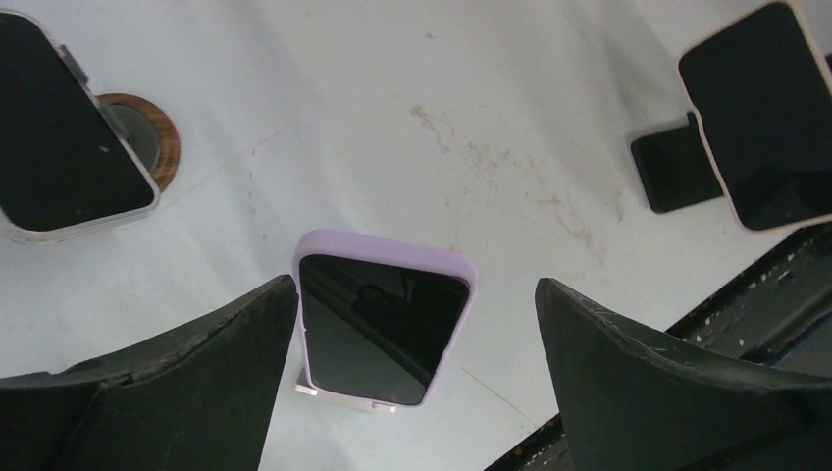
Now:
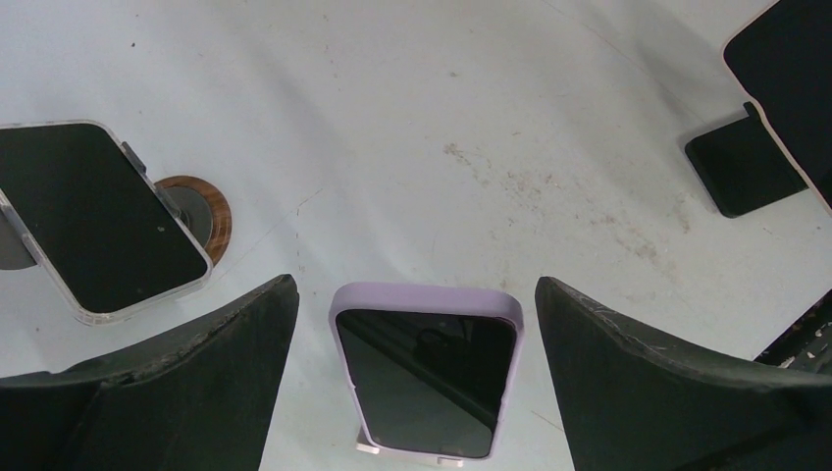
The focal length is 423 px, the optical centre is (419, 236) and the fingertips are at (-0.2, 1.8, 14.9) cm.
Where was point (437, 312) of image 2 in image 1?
[399, 266]
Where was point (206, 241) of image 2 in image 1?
[151, 169]
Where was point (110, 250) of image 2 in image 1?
[44, 164]
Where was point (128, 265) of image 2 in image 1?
[65, 183]
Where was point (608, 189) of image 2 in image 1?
[558, 173]
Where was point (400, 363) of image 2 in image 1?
[339, 314]
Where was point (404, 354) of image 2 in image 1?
[344, 306]
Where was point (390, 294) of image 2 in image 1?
[357, 245]
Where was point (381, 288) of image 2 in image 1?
[348, 238]
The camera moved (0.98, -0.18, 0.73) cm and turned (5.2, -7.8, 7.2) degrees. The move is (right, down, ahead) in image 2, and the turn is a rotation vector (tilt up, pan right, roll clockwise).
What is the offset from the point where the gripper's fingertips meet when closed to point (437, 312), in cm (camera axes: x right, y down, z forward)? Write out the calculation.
Same point in image 1: (399, 266)
Lens distortion: small
With the camera's turn undone = (399, 266) rotated by (-5.2, 7.8, -7.2) degrees = (463, 304)
Shift in x = 463 - 437 = 26 px
Pixels from centre = 463 - 419 = 44 px
Depth = (focal length * move right - pixels from centre * move ahead) / shift = (423 * 0.98 - 44 * 0.73) / 26 = (414.54 - 32.12) / 26 = 382.42 / 26 = 14.7 cm
Right of the camera = (x - centre x) * depth / focal length = (437 - 419) * 14.7 / 423 = 0.6 cm
Down from the camera = (y - centre y) * depth / focal length = (312 - 236) * 14.7 / 423 = 2.6 cm
Offset = (right, down, depth) - fingertips = (0.6, 2.6, 14.7) - (-0.2, 1.8, 14.9) = (0.8, 0.8, -0.2) cm
Between the fingers? yes
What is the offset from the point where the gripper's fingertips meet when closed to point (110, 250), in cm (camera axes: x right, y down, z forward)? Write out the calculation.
Same point in image 1: (44, 164)
Lens distortion: small
With the camera's turn undone = (44, 164) rotated by (-5.2, 7.8, -7.2) degrees = (135, 247)
Shift in x = 135 - 110 = 25 px
Pixels from centre = 135 - 419 = -284 px
Depth = (focal length * move right - pixels from centre * move ahead) / shift = (423 * 0.98 - (-284) * 0.73) / 25 = (414.54 - (-207.32)) / 25 = 621.86 / 25 = 24.9 cm
Right of the camera ≈ -18.4 cm
Down from the camera ≈ 0.9 cm
Offset = (right, down, depth) - fingertips = (-18.4, 0.9, 24.9) - (-0.2, 1.8, 14.9) = (-18.2, -0.9, 10.0) cm
Between the fingers? no
